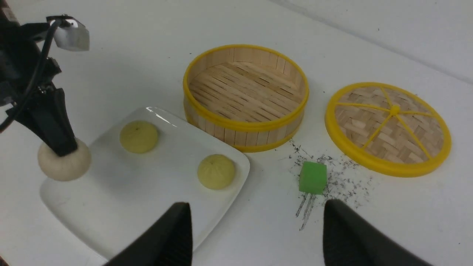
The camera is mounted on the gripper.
Prompt: Not the length, the width: how wide is the steamer basket at pixel column 244, row 129? No need to be exact.
Response: about 226 millimetres

Prompt: Could you estimate how far the green cube at pixel column 312, row 177 is from the camera? No need to be exact.
Response: about 498 millimetres

Prompt: whats closer to the camera the steamer basket at pixel column 244, row 129 or the off-white bun at pixel column 64, row 164
Response: the off-white bun

